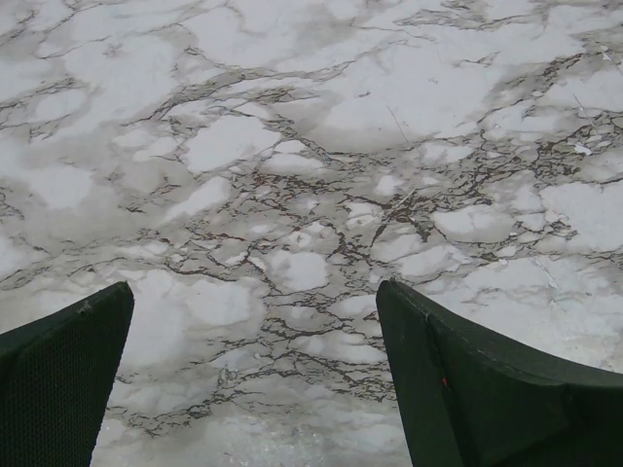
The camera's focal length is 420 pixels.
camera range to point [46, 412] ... 87 millimeters
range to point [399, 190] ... 235 millimeters
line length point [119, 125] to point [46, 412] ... 215 millimeters
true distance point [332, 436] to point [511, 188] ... 158 millimeters
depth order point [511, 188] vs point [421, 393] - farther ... point [511, 188]
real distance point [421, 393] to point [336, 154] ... 163 millimeters
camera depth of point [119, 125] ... 261 millimeters
